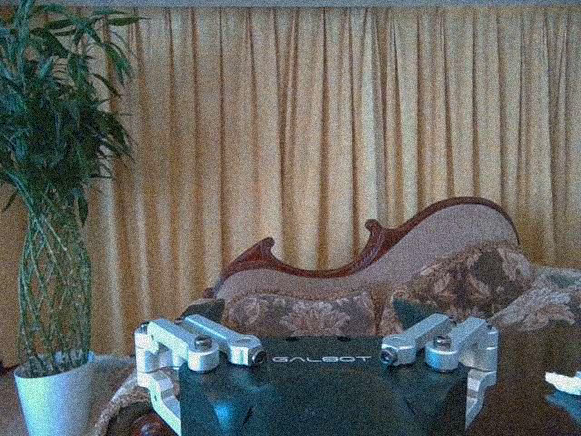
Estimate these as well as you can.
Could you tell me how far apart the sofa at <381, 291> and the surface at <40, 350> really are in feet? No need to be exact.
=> Just about 6 feet.
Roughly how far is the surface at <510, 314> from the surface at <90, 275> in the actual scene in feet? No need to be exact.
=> Roughly 6 feet in a straight line.
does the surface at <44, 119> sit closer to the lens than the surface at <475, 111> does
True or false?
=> True
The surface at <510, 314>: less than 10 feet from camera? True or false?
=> True
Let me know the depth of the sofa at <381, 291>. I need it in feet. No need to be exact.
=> 6 feet.
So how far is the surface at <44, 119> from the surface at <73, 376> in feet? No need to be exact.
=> roughly 4 feet
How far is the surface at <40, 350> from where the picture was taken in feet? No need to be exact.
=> The depth is 6 feet.
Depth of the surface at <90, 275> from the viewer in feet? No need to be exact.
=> Depth: 6 feet.
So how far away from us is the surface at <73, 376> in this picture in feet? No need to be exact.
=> The surface at <73, 376> sits about 5 feet away.
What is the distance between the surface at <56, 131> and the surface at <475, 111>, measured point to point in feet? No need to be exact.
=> My estimate is 8 feet.
